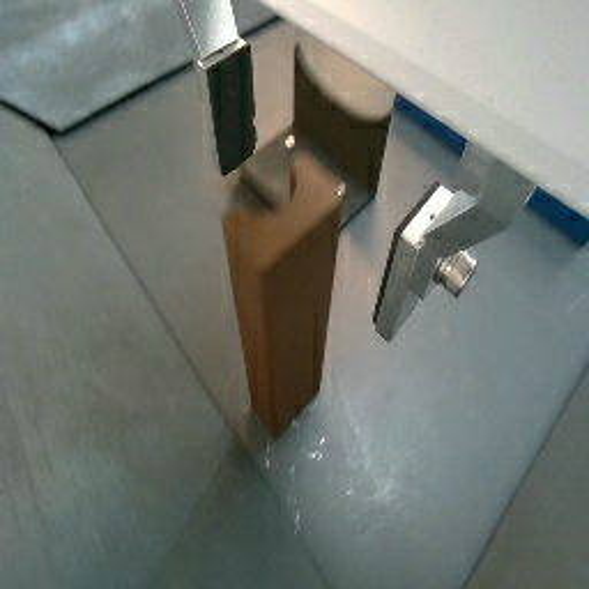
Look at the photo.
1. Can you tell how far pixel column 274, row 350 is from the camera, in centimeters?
18.3
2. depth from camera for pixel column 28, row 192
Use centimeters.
30.5
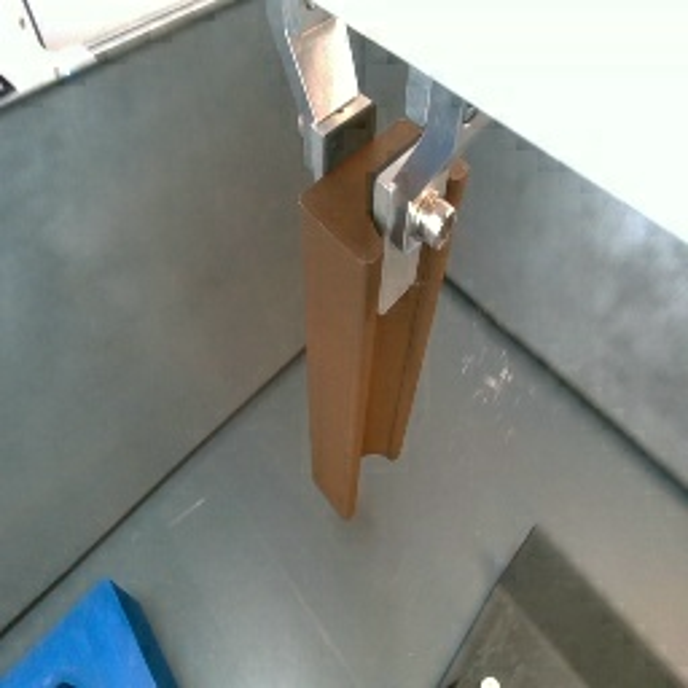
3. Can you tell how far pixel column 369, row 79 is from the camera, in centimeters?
39.9
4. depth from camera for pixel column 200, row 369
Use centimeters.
32.8
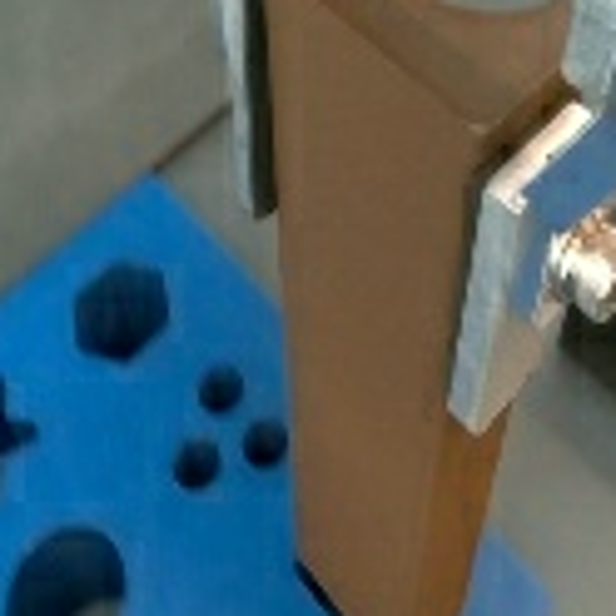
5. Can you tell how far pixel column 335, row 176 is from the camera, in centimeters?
14.0
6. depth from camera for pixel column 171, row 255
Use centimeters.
34.3
